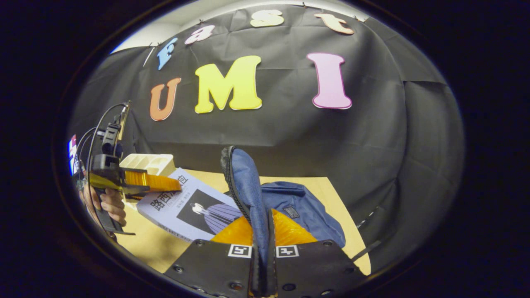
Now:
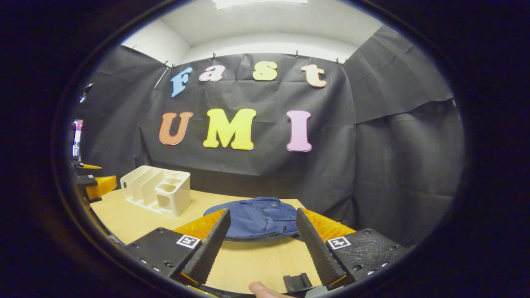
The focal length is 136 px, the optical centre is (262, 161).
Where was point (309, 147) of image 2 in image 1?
[347, 103]
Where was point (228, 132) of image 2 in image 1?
[224, 88]
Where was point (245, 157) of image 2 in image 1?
[251, 119]
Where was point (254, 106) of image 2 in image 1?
[257, 52]
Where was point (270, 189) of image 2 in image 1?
[290, 165]
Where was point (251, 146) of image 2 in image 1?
[258, 103]
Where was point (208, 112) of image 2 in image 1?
[197, 71]
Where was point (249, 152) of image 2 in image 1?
[256, 112]
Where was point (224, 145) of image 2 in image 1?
[221, 106]
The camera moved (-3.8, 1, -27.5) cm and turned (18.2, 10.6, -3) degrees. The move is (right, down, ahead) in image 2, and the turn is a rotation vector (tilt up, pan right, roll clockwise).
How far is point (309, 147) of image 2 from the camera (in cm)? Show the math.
Match in image 1: (347, 103)
Lens distortion: too large to triangulate
Depth: about 79.4 cm
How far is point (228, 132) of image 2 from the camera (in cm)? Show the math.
Match in image 1: (224, 88)
Lens distortion: too large to triangulate
Depth: about 86.0 cm
